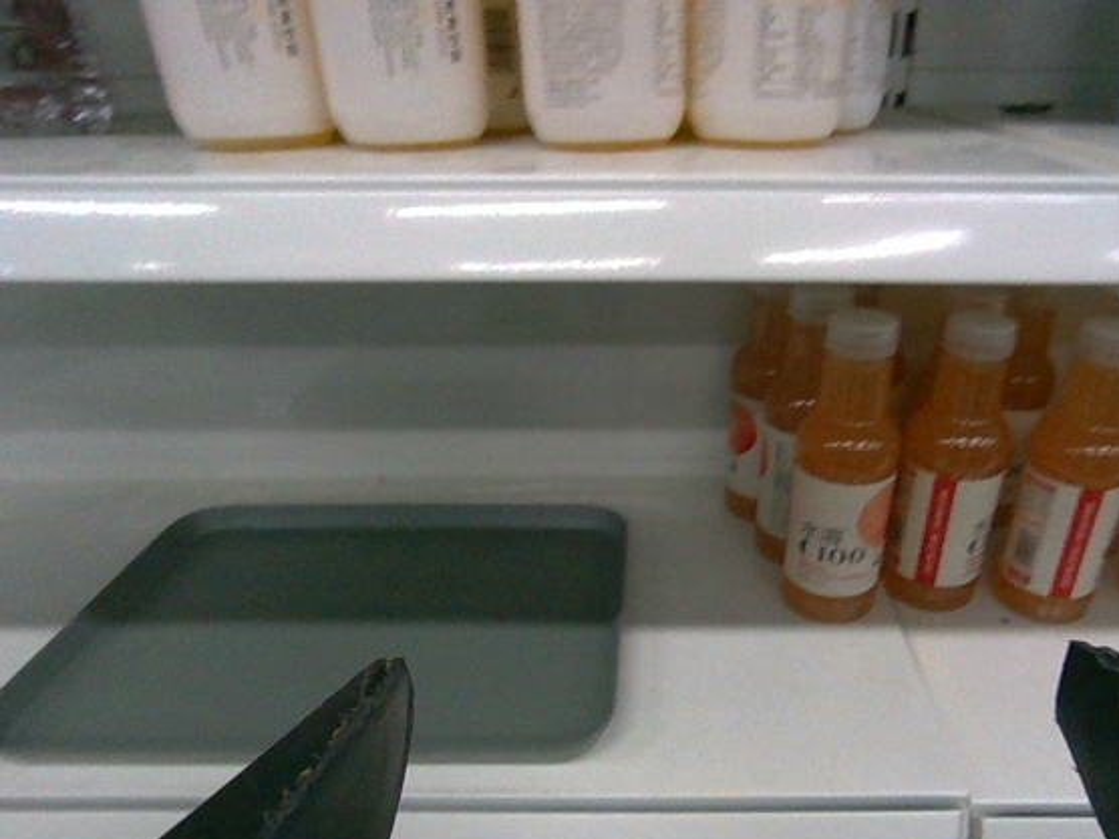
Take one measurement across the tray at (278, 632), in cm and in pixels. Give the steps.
Physical size ≈ 35.0 cm
Endpoints: (59, 632), (616, 632)
Apparent size = 616 - 59 = 557 px
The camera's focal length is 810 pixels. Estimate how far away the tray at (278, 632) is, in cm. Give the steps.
Distance = focal length × physical size / apparent size = 810 × 35.0 / 557 = 50.9 cm
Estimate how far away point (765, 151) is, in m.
0.32
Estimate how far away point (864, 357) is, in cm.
45.8
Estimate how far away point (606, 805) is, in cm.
40.7
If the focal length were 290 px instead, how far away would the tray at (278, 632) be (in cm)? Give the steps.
Distance = focal length × physical size / apparent size = 290 × 35.0 / 557 = 18.2 cm
